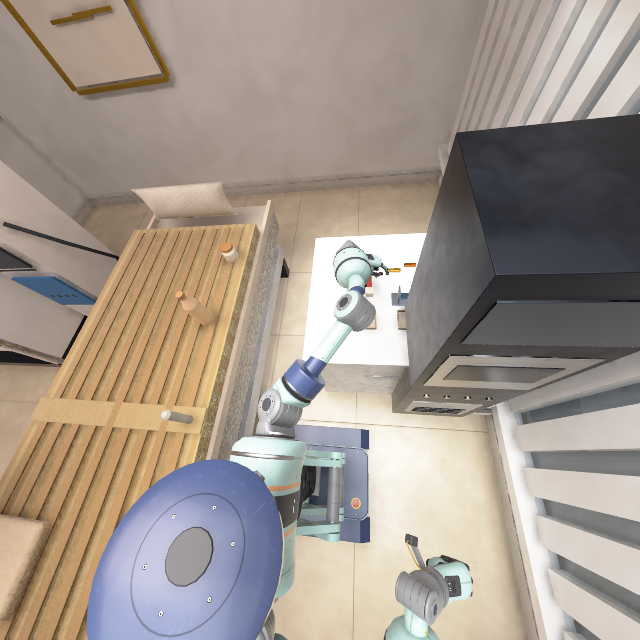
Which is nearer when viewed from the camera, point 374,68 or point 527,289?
point 527,289

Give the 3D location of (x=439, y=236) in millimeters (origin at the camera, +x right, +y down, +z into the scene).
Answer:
(295, -206, 644)

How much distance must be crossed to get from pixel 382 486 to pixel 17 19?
3.780 meters

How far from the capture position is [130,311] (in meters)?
1.348

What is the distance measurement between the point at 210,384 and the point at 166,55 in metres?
2.417

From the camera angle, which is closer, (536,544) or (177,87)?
(536,544)

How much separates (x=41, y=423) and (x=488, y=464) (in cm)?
220.5

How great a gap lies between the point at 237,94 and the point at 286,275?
1466mm

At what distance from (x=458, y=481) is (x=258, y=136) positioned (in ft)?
9.841

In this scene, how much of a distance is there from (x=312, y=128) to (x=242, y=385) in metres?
2.208

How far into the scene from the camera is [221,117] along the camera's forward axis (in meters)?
2.225

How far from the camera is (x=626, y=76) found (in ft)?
2.280

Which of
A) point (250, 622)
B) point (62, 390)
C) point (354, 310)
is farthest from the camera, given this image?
point (62, 390)

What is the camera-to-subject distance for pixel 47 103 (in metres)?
2.231

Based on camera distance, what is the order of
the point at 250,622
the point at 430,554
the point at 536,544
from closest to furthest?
the point at 250,622 < the point at 536,544 < the point at 430,554

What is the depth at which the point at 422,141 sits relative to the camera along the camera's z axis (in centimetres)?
227.2

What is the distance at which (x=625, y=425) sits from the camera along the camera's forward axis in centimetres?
69.3

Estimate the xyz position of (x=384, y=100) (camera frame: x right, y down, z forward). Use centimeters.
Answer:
(50.3, -171.1, 203.2)

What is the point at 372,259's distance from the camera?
101.8 cm

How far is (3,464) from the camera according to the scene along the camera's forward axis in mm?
1849

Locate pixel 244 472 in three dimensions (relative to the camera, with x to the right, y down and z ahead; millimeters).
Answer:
(-137, 277, 474)

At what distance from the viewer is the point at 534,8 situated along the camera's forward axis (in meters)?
1.090
